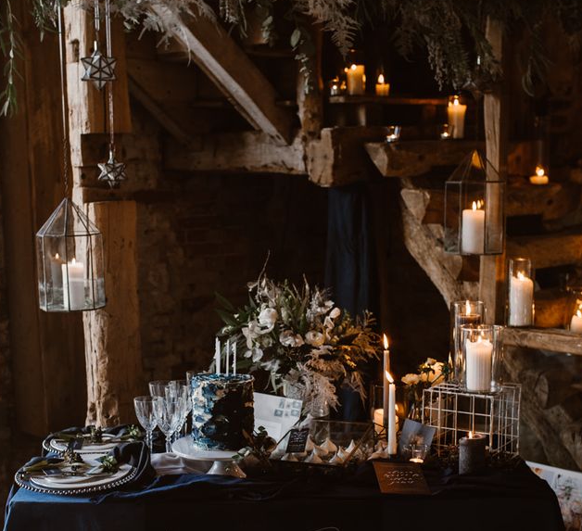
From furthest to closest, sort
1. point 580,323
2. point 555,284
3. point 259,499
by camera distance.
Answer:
point 555,284 > point 580,323 > point 259,499

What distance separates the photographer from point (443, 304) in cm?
588

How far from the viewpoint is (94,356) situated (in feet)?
13.0

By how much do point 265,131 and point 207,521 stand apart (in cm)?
250

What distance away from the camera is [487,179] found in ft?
12.0

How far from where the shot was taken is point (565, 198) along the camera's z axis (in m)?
4.55

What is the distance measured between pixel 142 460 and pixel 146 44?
273cm

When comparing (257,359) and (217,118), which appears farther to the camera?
(217,118)

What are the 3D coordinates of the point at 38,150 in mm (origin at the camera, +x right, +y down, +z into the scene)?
(-1267, -576, 4536)

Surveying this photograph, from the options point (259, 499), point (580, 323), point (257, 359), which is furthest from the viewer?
point (580, 323)

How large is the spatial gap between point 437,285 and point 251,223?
1.72m

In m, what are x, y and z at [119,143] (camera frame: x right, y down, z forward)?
(-0.78, -0.56, 4.11)

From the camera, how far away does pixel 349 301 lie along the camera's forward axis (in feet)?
14.2

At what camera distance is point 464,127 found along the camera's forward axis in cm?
482

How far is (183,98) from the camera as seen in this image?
189 inches

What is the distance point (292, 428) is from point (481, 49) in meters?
1.31

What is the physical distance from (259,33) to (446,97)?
142 cm

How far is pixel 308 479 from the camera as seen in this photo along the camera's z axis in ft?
7.90

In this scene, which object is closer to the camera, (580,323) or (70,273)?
(70,273)

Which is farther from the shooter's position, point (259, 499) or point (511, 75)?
point (511, 75)

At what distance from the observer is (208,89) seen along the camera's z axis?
4892mm

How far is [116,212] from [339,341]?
1412 mm

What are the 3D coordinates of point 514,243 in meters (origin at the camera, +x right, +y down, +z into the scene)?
(1.04, -0.10, 4.22)
